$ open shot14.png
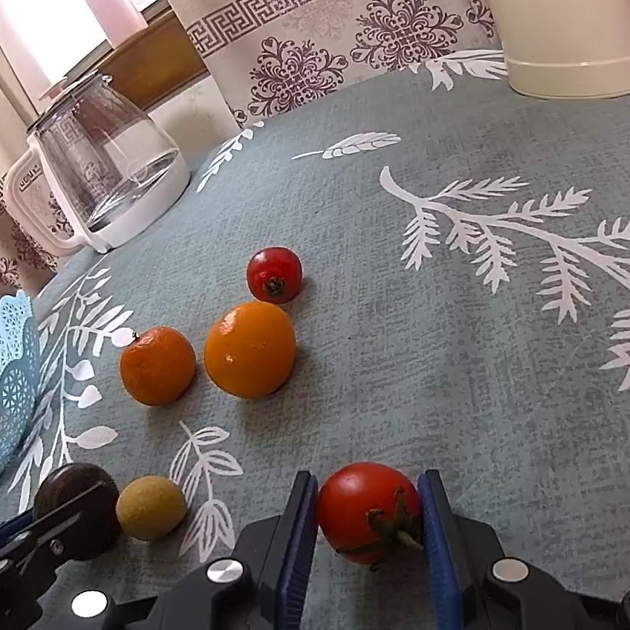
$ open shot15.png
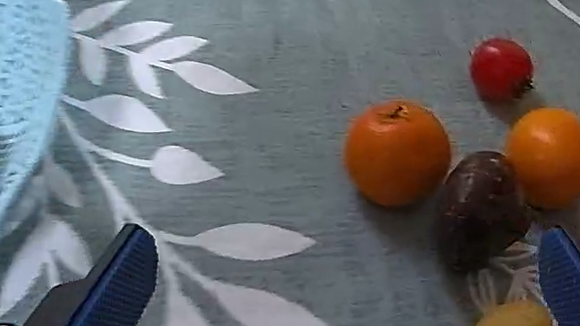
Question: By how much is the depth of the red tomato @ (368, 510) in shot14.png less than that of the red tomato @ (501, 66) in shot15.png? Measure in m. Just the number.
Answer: 0.117

